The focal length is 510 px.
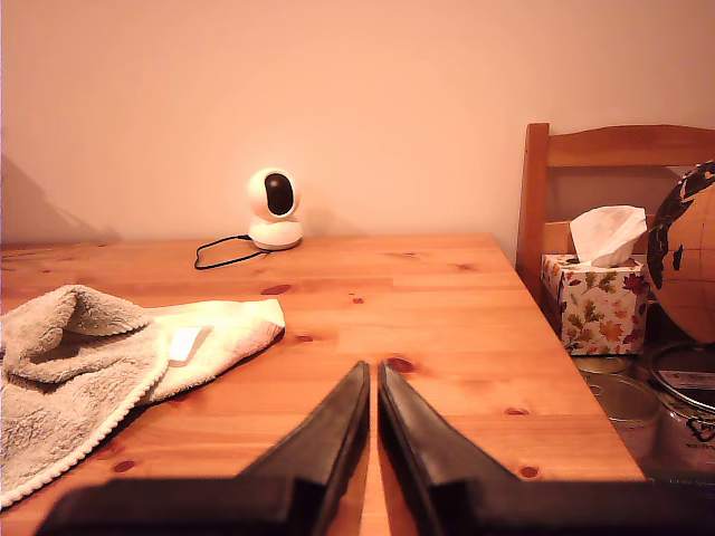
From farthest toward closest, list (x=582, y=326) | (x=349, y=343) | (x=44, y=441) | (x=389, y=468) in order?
(x=582, y=326)
(x=349, y=343)
(x=44, y=441)
(x=389, y=468)

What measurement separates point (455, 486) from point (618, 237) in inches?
28.96

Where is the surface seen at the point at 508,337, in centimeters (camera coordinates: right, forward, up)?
(13.3, 46.9, -6.5)

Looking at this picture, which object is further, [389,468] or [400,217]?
[400,217]

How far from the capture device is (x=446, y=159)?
79.7cm

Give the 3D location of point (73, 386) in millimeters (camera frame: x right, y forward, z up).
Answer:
(-235, 413, -96)

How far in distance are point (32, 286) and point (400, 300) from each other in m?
0.437

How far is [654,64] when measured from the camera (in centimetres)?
73.7

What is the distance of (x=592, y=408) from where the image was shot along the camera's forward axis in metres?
0.372

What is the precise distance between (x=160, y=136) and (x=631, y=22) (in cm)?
70.7

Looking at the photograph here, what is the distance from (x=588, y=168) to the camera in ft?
2.611

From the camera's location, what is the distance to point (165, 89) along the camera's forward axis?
76.0cm

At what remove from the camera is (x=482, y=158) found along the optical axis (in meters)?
0.796

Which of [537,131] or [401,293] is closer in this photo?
[401,293]

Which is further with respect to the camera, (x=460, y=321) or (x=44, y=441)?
(x=460, y=321)

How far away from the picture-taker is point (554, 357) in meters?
0.438

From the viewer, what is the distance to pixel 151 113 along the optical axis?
773 millimetres

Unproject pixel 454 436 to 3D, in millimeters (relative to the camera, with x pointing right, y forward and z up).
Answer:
(16, 91, -30)

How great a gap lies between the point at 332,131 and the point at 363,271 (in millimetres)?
275

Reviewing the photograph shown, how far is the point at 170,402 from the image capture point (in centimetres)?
40.4

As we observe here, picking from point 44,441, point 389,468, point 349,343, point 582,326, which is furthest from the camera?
point 582,326

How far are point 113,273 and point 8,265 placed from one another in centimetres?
16.3
